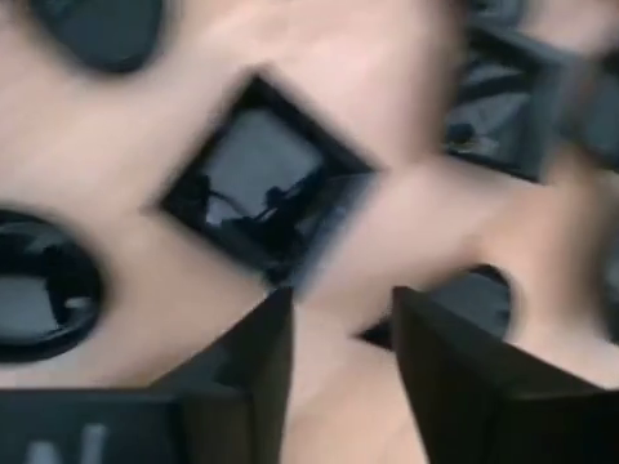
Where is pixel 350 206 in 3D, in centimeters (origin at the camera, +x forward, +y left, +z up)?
(17.9, -1.7, 1.1)

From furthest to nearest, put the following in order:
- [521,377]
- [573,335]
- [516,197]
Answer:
[573,335]
[516,197]
[521,377]

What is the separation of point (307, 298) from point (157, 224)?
68mm

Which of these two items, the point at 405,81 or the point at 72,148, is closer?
the point at 72,148

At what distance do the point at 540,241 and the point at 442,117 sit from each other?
89mm

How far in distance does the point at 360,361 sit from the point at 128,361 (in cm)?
9.8

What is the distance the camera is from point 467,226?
202 millimetres

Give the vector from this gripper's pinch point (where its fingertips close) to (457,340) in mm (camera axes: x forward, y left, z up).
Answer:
(-37, -16, 1)

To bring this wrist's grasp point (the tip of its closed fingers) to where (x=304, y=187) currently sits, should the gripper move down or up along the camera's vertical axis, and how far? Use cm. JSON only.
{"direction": "up", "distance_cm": 3.8}

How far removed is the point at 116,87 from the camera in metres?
0.147

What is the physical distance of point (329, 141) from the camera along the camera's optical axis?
0.171m

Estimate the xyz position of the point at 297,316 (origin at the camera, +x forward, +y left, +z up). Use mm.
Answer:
(177, 5, -36)

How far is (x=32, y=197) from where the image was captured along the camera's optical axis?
0.463 feet

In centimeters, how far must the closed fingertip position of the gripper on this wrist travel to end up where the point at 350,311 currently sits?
7.7

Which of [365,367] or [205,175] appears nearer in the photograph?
[205,175]

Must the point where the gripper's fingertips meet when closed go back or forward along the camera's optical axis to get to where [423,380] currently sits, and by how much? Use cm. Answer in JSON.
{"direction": "back", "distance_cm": 2.6}

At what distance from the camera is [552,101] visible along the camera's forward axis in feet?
0.653

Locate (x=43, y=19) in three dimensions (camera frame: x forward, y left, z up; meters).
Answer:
(0.132, 0.085, 0.068)

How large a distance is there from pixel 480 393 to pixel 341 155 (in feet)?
0.409

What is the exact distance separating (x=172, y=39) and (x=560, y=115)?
17.9 centimetres

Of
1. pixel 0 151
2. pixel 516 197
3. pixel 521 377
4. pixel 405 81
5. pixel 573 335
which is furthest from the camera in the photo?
pixel 573 335

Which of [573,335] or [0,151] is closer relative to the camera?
[0,151]

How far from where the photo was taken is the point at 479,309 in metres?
0.198

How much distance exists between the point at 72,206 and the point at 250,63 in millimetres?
84

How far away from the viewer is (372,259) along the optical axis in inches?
7.33

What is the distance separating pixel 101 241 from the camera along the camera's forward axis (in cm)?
15.0

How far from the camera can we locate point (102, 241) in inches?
5.89
